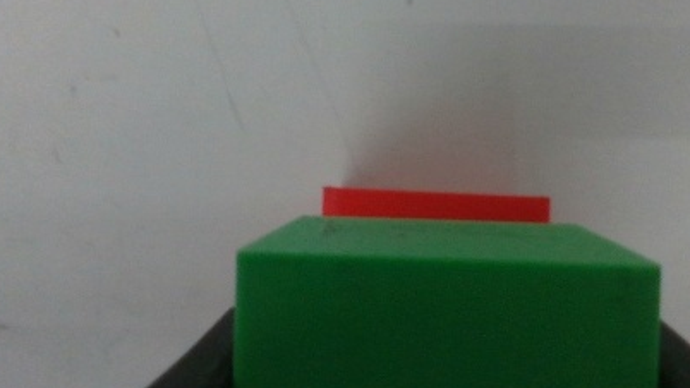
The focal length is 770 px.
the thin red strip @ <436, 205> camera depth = 8 inches.
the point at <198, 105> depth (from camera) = 8 inches.
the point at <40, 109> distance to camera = 8 inches.
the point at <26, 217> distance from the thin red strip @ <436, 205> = 4 inches.
